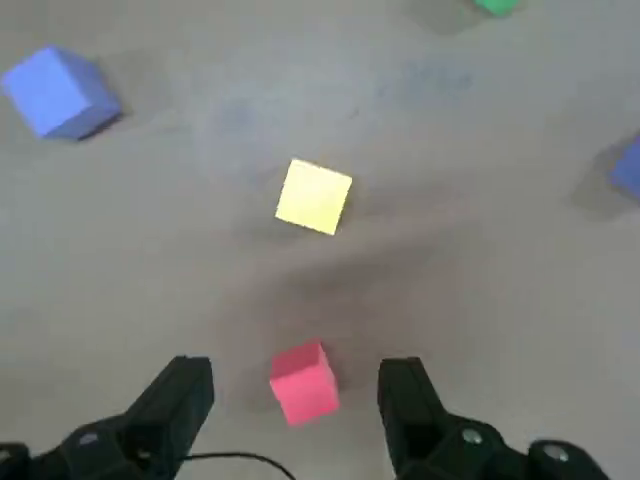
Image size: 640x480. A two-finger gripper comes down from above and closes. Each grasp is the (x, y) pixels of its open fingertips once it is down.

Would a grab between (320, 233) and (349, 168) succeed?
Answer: Yes

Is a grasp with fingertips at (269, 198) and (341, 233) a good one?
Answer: Yes

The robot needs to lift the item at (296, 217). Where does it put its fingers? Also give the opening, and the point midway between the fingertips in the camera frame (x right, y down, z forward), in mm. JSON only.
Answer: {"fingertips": [[275, 182], [350, 206]], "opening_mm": 84, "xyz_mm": [-10, -53, 415]}

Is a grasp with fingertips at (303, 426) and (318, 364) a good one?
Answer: No

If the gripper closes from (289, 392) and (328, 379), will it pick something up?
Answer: No

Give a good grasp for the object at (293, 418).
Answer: [[267, 383], [340, 369]]

